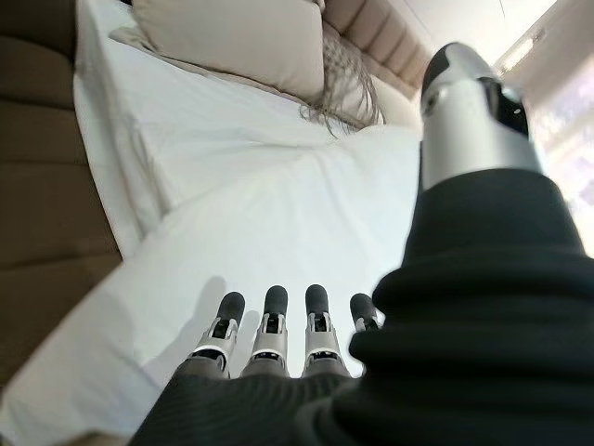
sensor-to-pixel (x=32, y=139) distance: 52.1 cm
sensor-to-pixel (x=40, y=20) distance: 63.9 cm
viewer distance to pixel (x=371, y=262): 32.5 cm
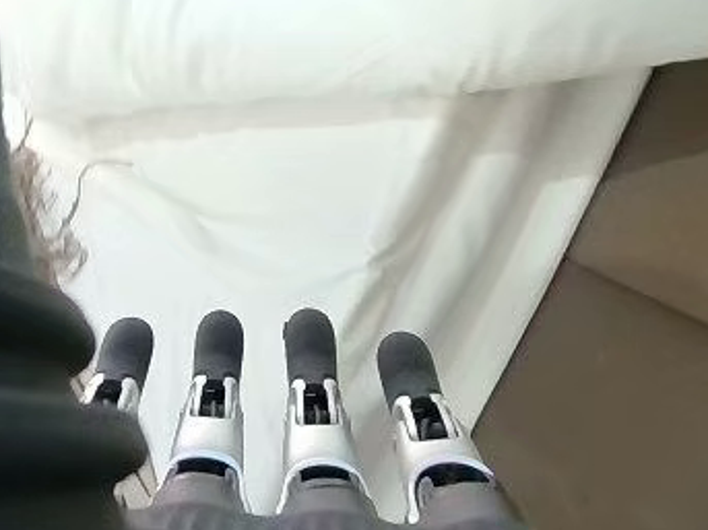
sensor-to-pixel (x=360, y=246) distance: 48.8 cm
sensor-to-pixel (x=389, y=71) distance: 43.4 cm
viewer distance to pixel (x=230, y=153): 61.4 cm
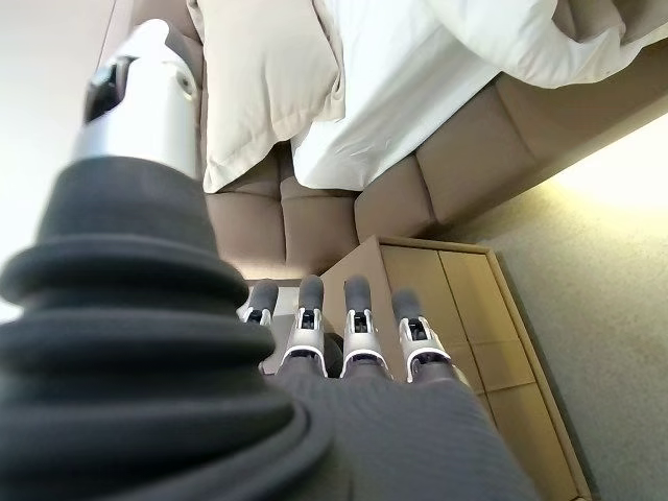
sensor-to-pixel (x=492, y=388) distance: 51.1 cm
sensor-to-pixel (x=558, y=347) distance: 59.4 cm
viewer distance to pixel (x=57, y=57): 93.7 cm
